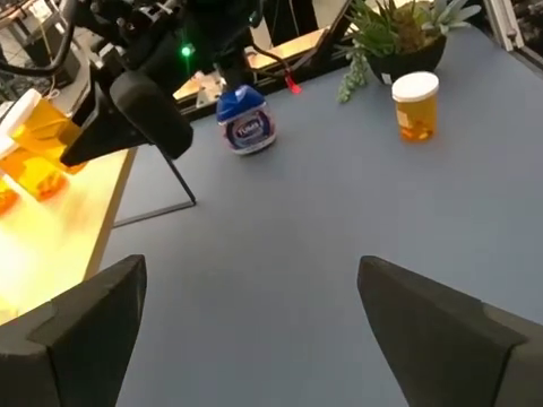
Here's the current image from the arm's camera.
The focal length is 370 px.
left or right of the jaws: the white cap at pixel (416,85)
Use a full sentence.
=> To bring the tool in line with the white cap at pixel (416,85), nudge it right.
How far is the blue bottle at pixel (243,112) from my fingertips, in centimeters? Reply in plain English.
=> Straight-line range from the fingertips to the blue bottle at pixel (243,112): 41.1 centimeters.
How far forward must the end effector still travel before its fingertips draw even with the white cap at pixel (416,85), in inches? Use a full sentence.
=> Depth-wise, along the approach, the white cap at pixel (416,85) lies in front of the fingers by 12.7 inches.
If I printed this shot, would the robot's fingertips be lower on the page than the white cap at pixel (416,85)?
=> Yes.
